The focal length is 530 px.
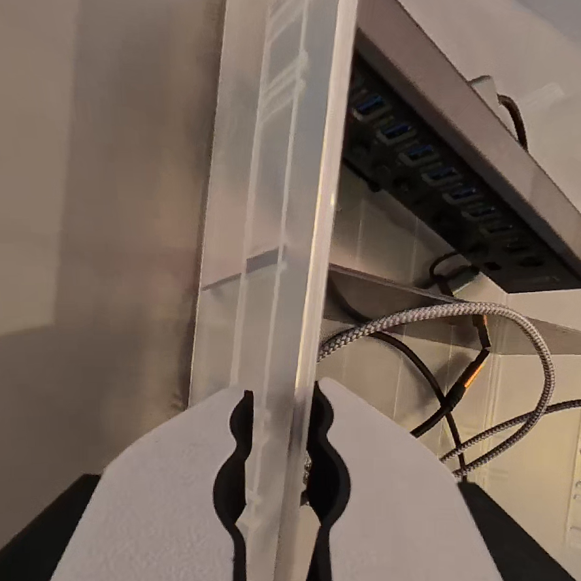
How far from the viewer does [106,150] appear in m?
0.202

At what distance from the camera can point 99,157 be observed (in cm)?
20.1

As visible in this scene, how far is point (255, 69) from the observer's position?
183mm

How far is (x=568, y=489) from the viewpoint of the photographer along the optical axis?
0.848 ft

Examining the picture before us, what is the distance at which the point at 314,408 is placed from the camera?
0.382 ft

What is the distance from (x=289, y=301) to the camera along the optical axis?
5.30 inches

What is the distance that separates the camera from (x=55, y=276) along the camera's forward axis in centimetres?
18.6

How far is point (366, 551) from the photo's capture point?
7.3 cm

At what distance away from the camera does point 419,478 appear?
0.090 metres
